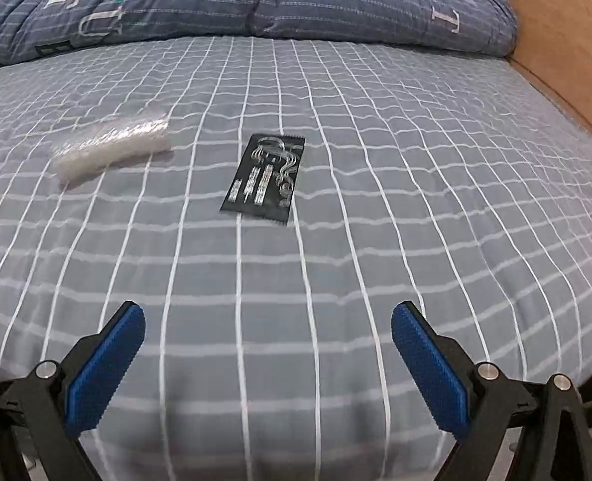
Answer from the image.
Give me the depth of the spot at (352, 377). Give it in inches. Around 7.4 inches.
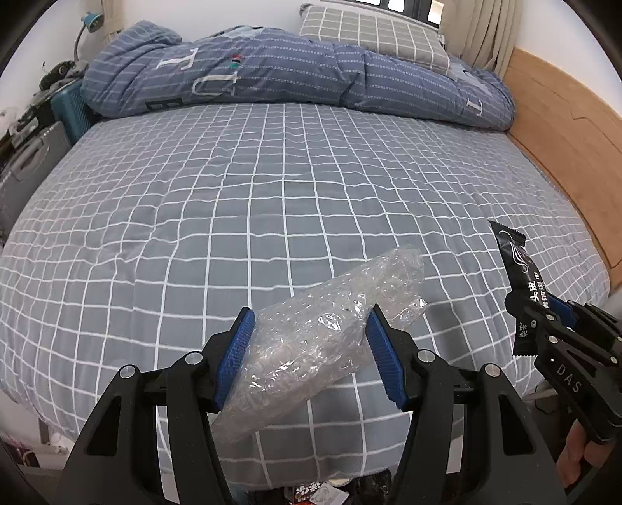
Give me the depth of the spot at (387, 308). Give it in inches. Around 4.5 inches.
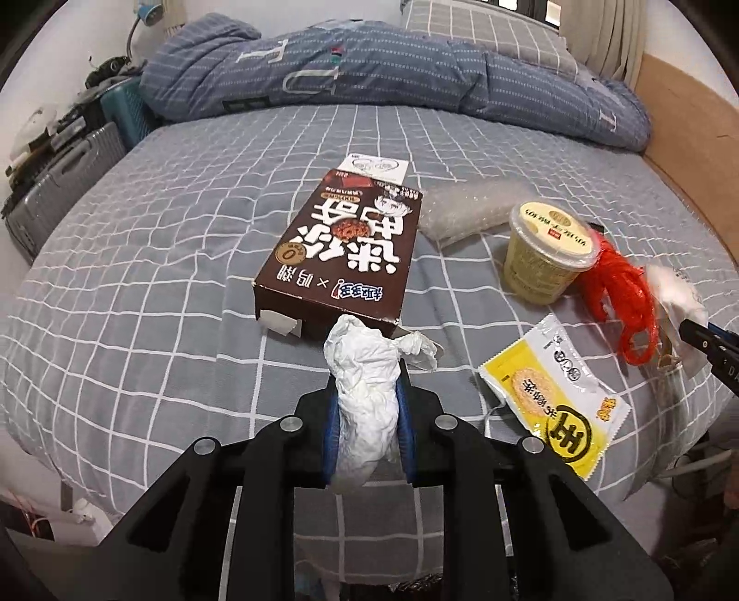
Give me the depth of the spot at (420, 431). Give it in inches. Around 2.9 inches.
